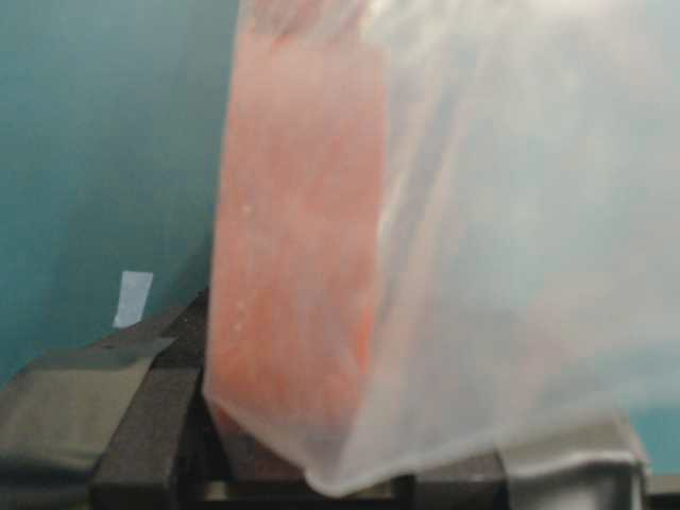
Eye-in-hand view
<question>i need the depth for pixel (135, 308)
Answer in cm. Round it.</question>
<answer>around 15 centimeters</answer>
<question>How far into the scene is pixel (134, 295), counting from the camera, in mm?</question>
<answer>around 146 millimeters</answer>
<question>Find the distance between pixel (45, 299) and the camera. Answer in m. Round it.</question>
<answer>around 0.14 meters</answer>
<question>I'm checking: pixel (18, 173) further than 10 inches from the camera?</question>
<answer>no</answer>
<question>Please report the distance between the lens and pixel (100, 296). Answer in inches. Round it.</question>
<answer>around 6 inches</answer>
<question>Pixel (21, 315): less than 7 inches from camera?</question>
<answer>yes</answer>
